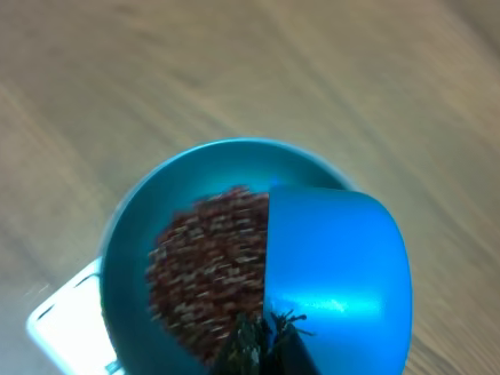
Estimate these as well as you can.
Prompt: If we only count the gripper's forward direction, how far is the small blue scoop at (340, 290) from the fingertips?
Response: Approx. 1.7 centimeters.

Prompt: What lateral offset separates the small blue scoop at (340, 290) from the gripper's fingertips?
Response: From here, 2.0 centimeters to the right.

